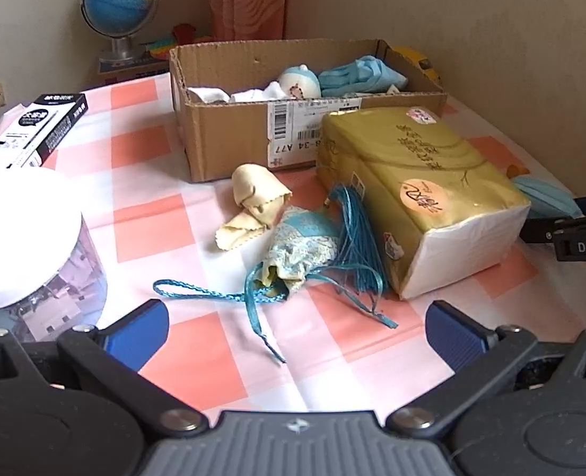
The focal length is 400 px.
[request] What is the distance between the gold tissue pack seen at [419, 183] and pixel [31, 34], measured point to point? Reply in plain English.
[reply] Around 1.253m.
[request] For this image, determine the depth of pixel [308, 181]. Reply in plain English.
[reply] Looks like 0.316m.
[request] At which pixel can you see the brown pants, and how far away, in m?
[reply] This photo doesn't show any brown pants.
[request] Checking: how far is the black-and-white carton from my camera right now? Reply in plain English.
[reply] 0.317m or so.
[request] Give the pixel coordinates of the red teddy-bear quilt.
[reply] The camera can't see the red teddy-bear quilt from here.
[request] Is there a brocade sachet in this image? Reply YES or NO.
[reply] YES.
[request] Find a crumpled yellow cloth and give the pixel.
[reply] [254, 192]
